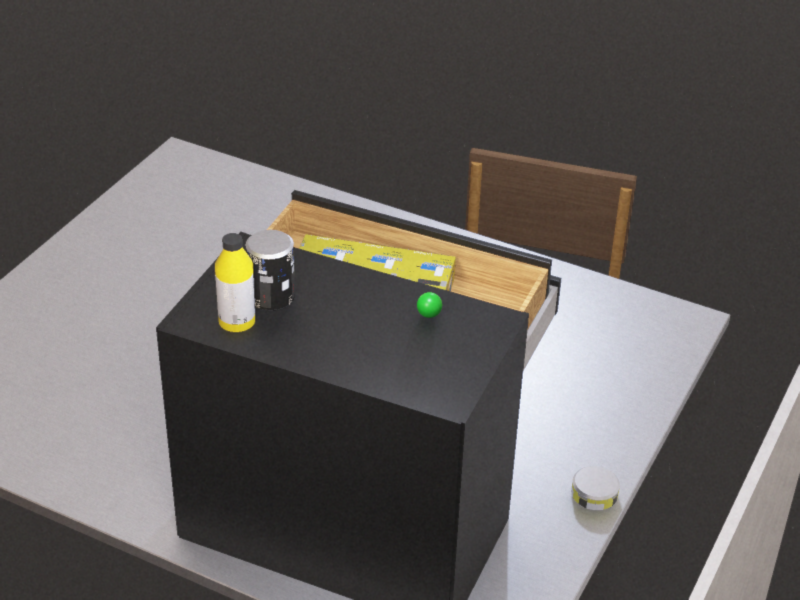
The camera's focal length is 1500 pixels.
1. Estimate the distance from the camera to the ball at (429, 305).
234 cm.
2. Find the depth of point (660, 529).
394 cm.
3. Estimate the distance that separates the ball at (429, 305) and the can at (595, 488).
57 cm.
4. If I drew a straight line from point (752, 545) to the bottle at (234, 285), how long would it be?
116 cm.
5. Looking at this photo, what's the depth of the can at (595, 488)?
269 cm.
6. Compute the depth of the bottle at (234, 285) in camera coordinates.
227 cm.
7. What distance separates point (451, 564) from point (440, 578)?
4 cm.
